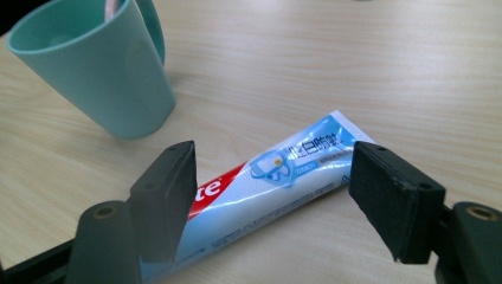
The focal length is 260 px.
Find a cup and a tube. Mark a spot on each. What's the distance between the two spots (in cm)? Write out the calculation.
Cup: at (101, 76), depth ≈ 17.5 cm
Tube: at (283, 172), depth ≈ 16.2 cm
Difference across the image ≈ 13.9 cm
Depth difference = 17.5 - 16.2 = 1.3 cm
Total distance = √(difference across the image² + depth difference²) = √(13.9² + 1.3²) = 14.0 cm
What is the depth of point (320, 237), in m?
0.159
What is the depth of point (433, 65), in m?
0.227
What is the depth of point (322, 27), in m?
0.288
